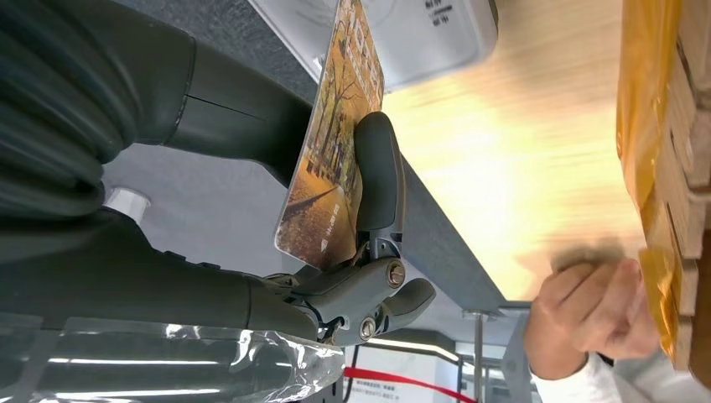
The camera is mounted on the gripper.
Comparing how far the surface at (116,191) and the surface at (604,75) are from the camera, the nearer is the surface at (604,75).
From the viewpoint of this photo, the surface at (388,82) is 7 inches away.
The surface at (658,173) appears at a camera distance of 5 inches.
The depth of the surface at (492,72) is 8 inches.
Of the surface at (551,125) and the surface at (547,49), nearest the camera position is the surface at (547,49).
